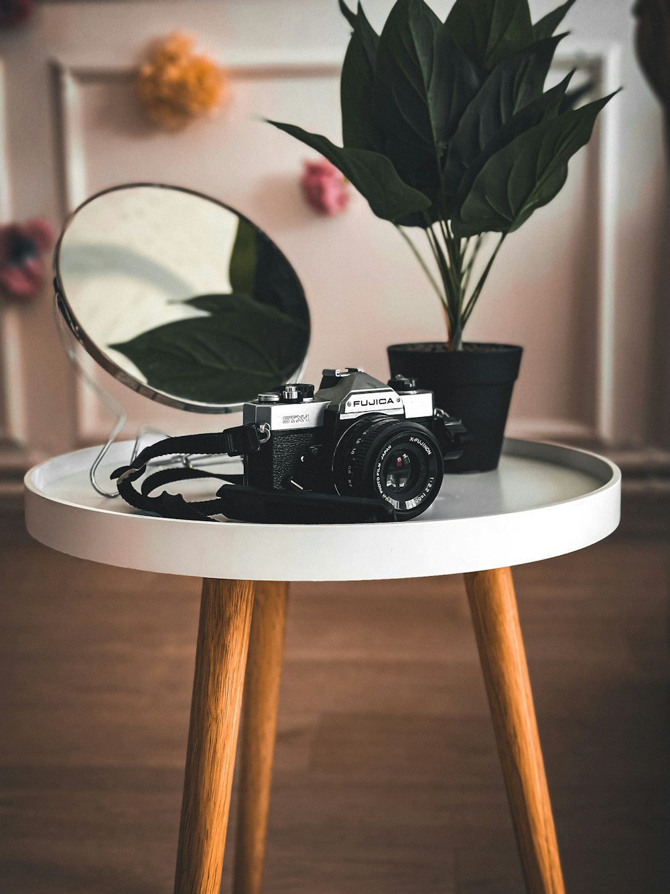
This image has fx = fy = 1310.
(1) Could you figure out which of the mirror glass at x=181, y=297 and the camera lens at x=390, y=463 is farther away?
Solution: The mirror glass sits farther back.
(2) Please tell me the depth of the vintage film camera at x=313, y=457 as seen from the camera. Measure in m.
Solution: Somewhere near 0.77 meters.
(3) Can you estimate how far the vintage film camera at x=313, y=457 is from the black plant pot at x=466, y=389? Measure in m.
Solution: Around 0.16 meters.
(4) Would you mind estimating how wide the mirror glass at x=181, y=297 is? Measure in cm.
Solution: About 15 centimeters.
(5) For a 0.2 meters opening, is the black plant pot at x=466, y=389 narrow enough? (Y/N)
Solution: Y.
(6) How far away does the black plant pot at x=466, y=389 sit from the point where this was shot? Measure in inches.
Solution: Around 35 inches.
